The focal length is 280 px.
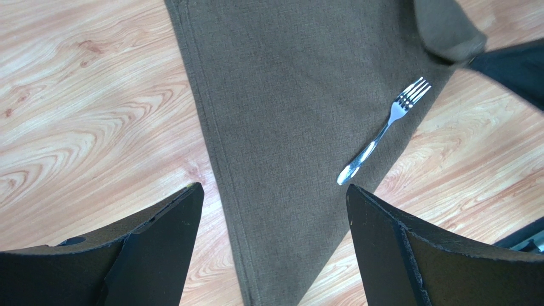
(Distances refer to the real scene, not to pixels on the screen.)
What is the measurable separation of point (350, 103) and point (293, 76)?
0.08 m

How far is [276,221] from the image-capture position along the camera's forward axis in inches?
13.90

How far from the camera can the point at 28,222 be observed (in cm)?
31.6

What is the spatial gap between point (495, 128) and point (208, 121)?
387 mm

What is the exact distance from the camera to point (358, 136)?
0.35m

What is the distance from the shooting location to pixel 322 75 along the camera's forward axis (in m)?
0.34

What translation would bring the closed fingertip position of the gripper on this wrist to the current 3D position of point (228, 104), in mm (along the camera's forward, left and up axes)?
(178, 56, 80)

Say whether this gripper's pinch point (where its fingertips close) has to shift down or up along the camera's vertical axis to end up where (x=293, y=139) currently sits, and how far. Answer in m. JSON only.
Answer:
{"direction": "up", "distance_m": 0.039}

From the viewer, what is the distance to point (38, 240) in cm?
31.9

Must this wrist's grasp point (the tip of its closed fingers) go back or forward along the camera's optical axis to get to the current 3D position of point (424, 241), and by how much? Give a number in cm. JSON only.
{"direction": "back", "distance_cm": 7.5}

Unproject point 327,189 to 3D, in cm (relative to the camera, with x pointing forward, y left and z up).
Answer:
(35.6, -6.6, -4.3)

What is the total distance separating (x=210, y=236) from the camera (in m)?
0.34

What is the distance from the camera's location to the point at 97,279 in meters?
0.06

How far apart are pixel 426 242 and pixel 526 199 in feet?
1.51

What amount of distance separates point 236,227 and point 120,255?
11.13 inches

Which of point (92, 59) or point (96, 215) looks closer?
point (92, 59)

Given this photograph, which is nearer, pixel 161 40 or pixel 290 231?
pixel 161 40

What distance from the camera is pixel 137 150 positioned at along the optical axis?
0.32m

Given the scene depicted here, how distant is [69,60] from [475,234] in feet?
1.86

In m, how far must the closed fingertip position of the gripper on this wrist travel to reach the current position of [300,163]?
0.20

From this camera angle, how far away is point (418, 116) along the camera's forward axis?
1.182 ft

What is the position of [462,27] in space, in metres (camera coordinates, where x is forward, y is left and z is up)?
(0.330, -0.225, 0.155)

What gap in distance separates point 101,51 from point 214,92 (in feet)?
0.43

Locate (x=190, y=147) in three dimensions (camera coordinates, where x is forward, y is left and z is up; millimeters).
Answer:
(328, 102, 10)
